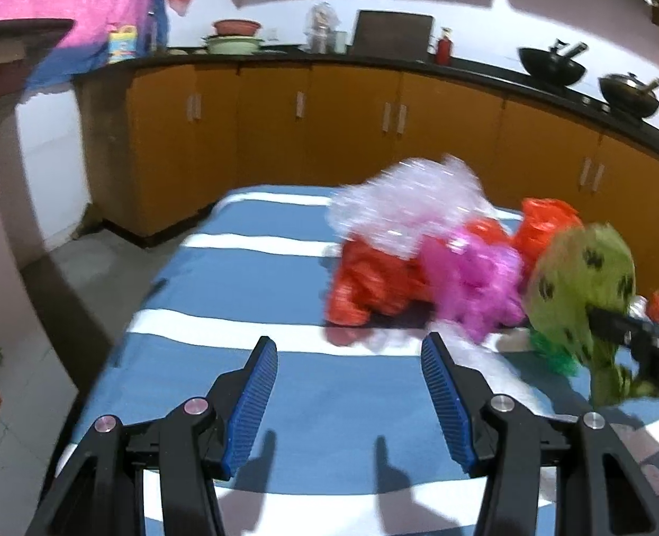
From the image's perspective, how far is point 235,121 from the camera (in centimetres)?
139.0

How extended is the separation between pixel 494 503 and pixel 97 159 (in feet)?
5.424

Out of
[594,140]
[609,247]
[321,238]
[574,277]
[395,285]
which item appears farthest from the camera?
[594,140]

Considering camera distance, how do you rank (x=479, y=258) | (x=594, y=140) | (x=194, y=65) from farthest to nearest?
(x=194, y=65) > (x=594, y=140) > (x=479, y=258)

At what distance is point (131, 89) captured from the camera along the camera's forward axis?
34.34 inches

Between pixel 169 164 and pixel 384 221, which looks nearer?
pixel 384 221

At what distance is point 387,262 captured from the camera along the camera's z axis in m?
0.235

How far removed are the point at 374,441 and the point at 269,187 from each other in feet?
1.362

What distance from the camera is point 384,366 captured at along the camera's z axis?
0.725ft

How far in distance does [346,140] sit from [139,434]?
1290 millimetres

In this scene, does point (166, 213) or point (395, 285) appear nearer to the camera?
point (395, 285)

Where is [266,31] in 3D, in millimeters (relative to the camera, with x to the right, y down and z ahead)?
(-431, -1502, 1665)

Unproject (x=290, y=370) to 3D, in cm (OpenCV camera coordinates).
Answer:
(-2.7, 6.9, 21.2)

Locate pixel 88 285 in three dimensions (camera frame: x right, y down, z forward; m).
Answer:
(-0.960, 0.077, 1.038)

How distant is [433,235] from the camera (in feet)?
0.640

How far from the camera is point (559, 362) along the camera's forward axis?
0.203 metres

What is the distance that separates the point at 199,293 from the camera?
27.0 cm

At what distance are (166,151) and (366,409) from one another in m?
1.281

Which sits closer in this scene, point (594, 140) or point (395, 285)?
point (395, 285)

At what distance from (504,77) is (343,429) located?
1704 millimetres

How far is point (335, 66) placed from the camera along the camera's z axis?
109.8 centimetres

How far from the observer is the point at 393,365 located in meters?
0.221

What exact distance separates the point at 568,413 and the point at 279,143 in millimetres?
1421
